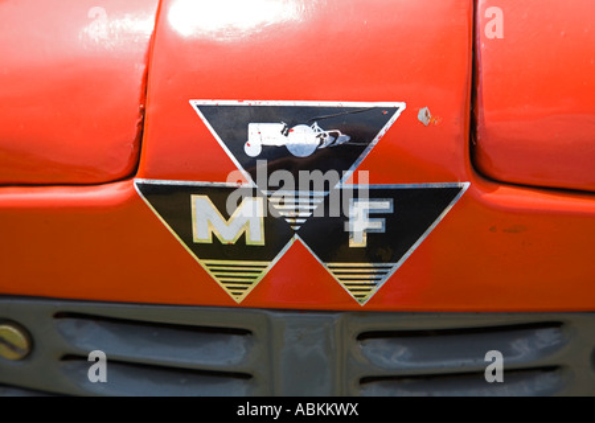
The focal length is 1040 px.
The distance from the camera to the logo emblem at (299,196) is 49 centimeters.
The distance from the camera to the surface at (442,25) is 50 centimeters.
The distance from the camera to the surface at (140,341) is 54 centimeters.
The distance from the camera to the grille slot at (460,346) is 53 centimeters.
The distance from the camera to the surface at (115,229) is 50 centimeters.
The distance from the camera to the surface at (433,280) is 50 centimeters.
